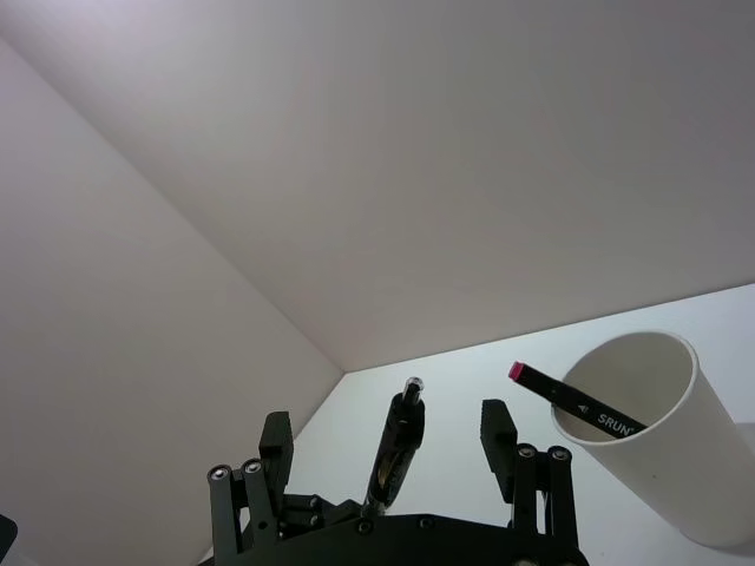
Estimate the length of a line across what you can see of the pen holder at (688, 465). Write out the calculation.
Real size ≈ 7.2 cm
Edge pixels: (632, 490), (713, 392)
Size in pixels = √((713 - 632)² + (490 - 392)²) = 127 px
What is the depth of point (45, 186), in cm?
78.0
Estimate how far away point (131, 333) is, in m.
0.80
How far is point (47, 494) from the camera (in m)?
0.68
